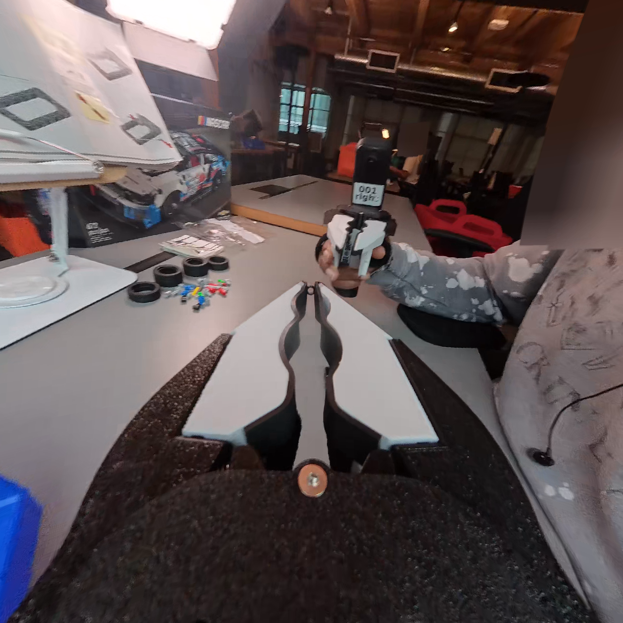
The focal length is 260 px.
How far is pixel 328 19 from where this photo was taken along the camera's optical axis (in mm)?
4519

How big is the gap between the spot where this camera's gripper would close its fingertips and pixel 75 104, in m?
0.42

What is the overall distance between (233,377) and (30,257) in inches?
22.68

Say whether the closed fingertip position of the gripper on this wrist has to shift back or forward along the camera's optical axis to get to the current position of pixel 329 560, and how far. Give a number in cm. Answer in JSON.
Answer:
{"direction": "back", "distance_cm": 11.1}

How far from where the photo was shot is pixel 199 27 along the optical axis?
1.817 feet

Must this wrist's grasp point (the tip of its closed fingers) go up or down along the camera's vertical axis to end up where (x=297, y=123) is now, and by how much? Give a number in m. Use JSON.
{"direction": "up", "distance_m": 3.359}

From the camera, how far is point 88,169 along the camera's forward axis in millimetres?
325

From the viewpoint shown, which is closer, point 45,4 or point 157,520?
point 157,520

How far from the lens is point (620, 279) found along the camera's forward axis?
9.86 inches

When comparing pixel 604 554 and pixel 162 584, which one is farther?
pixel 604 554

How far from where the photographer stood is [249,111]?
3141 millimetres

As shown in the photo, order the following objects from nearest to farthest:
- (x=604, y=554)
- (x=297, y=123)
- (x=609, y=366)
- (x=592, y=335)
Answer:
1. (x=604, y=554)
2. (x=609, y=366)
3. (x=592, y=335)
4. (x=297, y=123)

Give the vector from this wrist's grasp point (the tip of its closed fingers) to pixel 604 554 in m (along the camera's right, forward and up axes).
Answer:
(0.218, 0.042, -0.195)

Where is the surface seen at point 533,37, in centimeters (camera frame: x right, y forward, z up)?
(341.8, 402.2, 422.1)

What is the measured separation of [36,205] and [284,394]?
608 millimetres

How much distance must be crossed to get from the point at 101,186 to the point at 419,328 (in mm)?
609

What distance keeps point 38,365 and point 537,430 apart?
51.2cm

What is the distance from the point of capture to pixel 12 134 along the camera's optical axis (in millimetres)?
267

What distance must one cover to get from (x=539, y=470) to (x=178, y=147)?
30.52 inches

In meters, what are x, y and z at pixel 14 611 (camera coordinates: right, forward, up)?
(-0.139, 0.122, -0.140)

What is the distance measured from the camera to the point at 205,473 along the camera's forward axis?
56mm

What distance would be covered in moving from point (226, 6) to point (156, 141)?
0.35m

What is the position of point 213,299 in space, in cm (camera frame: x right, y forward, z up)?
(-15.7, 42.1, 2.0)

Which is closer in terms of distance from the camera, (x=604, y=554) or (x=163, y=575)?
(x=163, y=575)

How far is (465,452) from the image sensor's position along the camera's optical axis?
0.06 meters

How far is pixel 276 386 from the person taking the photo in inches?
2.99

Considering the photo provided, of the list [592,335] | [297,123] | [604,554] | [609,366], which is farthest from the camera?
[297,123]
